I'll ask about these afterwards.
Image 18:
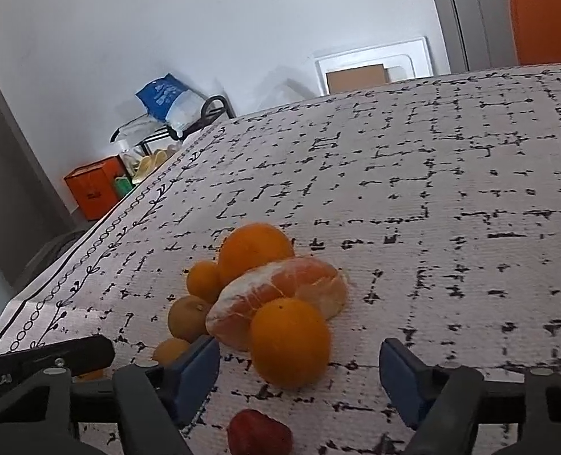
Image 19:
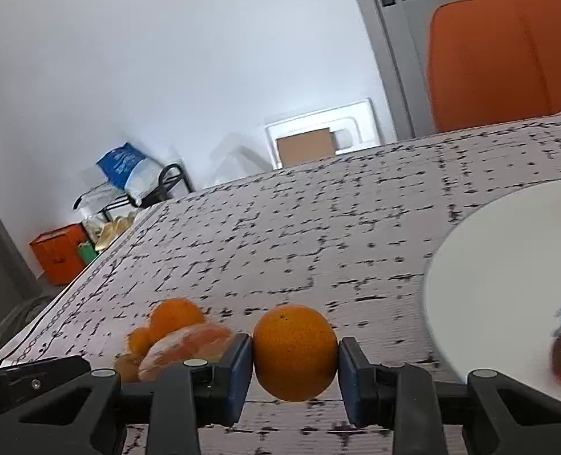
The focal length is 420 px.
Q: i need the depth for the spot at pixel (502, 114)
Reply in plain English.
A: It's roughly 63.3 centimeters from the lens.
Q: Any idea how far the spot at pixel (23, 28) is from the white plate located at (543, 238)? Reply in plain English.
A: Looks like 248.9 centimeters.
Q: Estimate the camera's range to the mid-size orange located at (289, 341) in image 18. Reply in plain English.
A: Roughly 16.4 centimeters.
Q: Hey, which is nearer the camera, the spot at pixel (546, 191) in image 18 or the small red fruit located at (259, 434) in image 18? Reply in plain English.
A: Should be the small red fruit located at (259, 434) in image 18.
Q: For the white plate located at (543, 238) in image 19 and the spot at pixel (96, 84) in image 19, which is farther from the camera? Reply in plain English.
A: The farther one is the spot at pixel (96, 84) in image 19.
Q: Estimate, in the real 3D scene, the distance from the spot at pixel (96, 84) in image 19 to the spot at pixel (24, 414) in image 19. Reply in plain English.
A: ~218.0 centimeters
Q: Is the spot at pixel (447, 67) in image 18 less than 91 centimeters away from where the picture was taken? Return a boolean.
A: false
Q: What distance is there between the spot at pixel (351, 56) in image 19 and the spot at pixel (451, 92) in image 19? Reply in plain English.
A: About 106.2 centimeters.
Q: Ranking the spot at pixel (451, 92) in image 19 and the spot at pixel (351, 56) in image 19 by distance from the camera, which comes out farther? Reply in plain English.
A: The spot at pixel (351, 56) in image 19, by depth.
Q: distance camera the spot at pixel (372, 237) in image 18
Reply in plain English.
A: It's roughly 24.1 centimeters from the lens.
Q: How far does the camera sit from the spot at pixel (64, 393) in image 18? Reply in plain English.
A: The spot at pixel (64, 393) in image 18 sits about 7.5 centimeters away.
